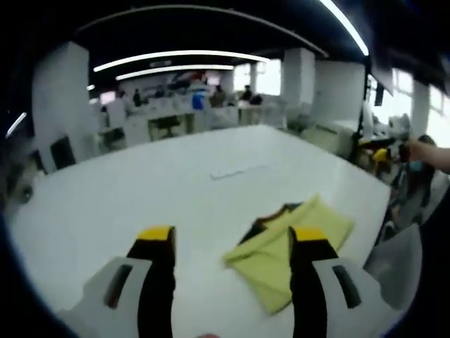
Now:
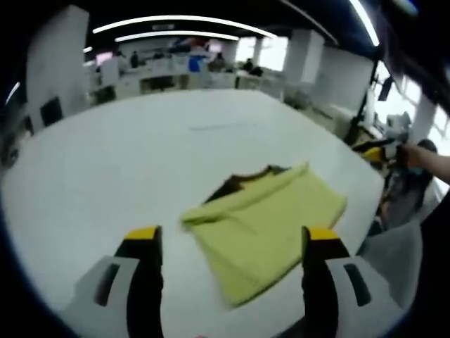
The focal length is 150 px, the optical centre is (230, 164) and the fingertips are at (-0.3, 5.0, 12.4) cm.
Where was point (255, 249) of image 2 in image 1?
[283, 273]
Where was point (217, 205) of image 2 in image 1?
[249, 244]
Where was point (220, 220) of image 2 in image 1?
[253, 255]
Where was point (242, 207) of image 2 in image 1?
[269, 242]
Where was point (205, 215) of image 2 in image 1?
[241, 253]
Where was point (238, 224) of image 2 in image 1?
[267, 256]
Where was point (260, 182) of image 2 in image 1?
[280, 220]
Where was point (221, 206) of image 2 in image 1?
[253, 244]
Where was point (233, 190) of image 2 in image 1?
[260, 231]
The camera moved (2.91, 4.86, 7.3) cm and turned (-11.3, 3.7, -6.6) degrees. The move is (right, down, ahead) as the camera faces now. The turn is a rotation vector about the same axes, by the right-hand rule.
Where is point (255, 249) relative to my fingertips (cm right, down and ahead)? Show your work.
Same point in image 1: (283, 273)
Lens distortion: too large to triangulate
Estimated depth ≈ 21.5 cm
Right of the camera ≈ 4.0 cm
Down from the camera ≈ 13.8 cm
Offset = (right, down, depth) − fingertips = (4.0, 13.8, 21.5) − (-0.3, 5.0, 12.4) = (4.3, 8.8, 9.1) cm
If I closed now, would that point be between the fingertips? no
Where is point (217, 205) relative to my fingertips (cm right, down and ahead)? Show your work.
Same point in image 1: (249, 244)
Lens distortion: too large to triangulate
Estimated depth ≈ 26.6 cm
Right of the camera ≈ -2.4 cm
Down from the camera ≈ 7.5 cm
Offset = (right, down, depth) − fingertips = (-2.4, 7.5, 26.6) − (-0.3, 5.0, 12.4) = (-2.1, 2.5, 14.2) cm
If I closed now, would that point be between the fingertips? no
